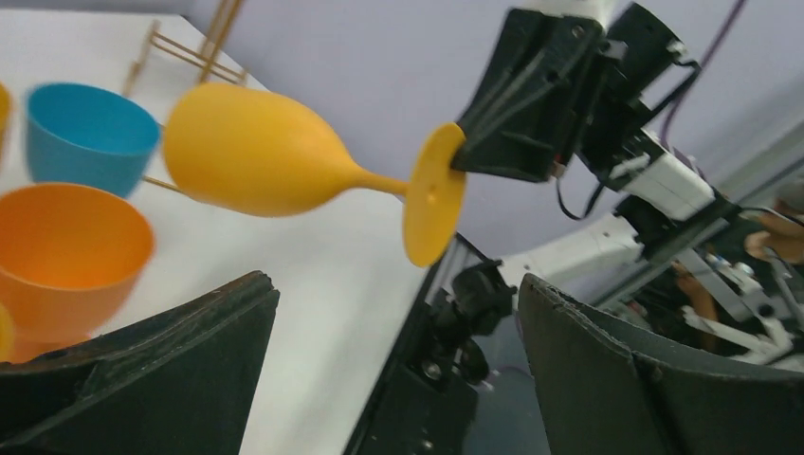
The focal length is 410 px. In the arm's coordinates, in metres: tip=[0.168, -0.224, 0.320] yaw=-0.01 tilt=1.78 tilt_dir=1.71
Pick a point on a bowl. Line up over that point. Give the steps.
Bowl: pixel (93, 133)
Where the gripper would land: below the picture
Gap right in the picture ~ -0.195 m
Gap up in the picture ~ 0.216 m
Picture right, in the arm's axes = (cos(yaw), sin(yaw)) = (cos(-0.01), sin(-0.01)) = (1.000, -0.010)
Picture up, in the arm's axes = (-sin(yaw), cos(yaw)) = (0.010, 1.000)
Move = gap right * picture right + gap up * picture up = -0.195 * (1.000, -0.010) + 0.216 * (0.010, 1.000) = (-0.193, 0.218) m
New position = tip + move = (0.168, -0.224) + (-0.193, 0.218) = (-0.025, -0.006) m
Distance to move = sqrt((-0.193)**2 + 0.218**2) = 0.291 m
Lined up before the move (within 0.02 m)? 0.291 >= 0.02, so no
